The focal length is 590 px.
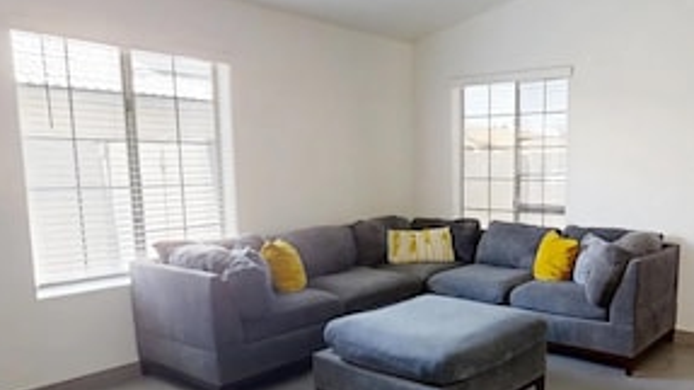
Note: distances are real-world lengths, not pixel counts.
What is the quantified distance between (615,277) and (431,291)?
1530 millimetres

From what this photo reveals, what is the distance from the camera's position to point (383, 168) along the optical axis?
563 cm

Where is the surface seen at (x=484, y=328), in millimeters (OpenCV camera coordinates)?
(715, 678, 2873)

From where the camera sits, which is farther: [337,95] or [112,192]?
[337,95]

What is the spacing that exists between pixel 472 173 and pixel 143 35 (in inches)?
110

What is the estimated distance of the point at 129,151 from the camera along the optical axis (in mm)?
4226

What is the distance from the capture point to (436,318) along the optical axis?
3071 mm

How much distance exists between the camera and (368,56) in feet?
17.9

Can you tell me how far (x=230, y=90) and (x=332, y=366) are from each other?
89.2 inches

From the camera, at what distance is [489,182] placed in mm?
5273

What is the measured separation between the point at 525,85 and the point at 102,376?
3.72m

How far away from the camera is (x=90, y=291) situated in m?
3.93

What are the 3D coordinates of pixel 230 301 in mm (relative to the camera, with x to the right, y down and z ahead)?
(-585, 604, 3500)

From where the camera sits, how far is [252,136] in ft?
15.3

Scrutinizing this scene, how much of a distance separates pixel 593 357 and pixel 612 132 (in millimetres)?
1727

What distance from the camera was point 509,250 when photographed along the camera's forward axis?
4.66 m

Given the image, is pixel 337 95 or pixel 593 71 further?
pixel 337 95

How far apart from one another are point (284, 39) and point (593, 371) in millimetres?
3333

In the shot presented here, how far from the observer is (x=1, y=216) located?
3.63m

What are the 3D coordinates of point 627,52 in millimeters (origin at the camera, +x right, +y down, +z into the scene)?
(2107, -1077, 4096)

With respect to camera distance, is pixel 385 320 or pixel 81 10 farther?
pixel 81 10

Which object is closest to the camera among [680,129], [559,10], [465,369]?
[465,369]

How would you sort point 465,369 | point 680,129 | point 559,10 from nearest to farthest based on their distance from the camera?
point 465,369, point 680,129, point 559,10
